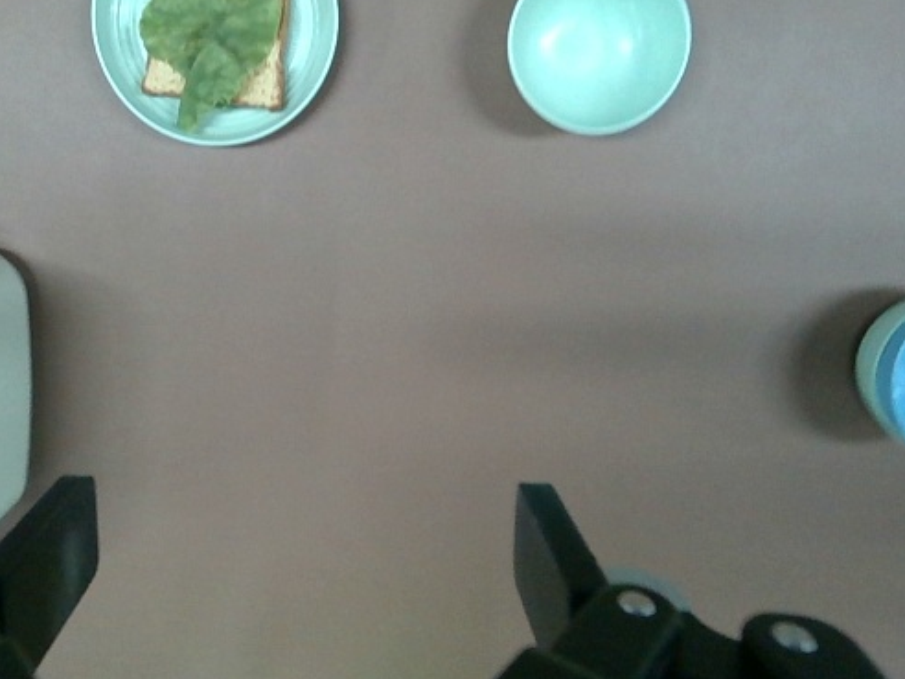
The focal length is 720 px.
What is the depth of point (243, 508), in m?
0.656
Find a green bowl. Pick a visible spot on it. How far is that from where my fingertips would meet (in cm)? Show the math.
Where the fingertips would meet: at (306, 522), depth ≈ 16.4 cm
Green bowl: at (600, 32), depth ≈ 56.8 cm
Ahead = object depth - fingertip depth = 56.8 - 16.4 = 40.4 cm
Right of the fingertips ≈ 20.9 cm
Down from the fingertips ≈ -23.8 cm
Distance = sqrt(ahead^2 + right^2 + down^2) = sqrt(40.4^2 + 20.9^2 + (-23.8)^2) = 51.3 cm
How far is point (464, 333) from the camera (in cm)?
62.2
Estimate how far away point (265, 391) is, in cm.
63.8
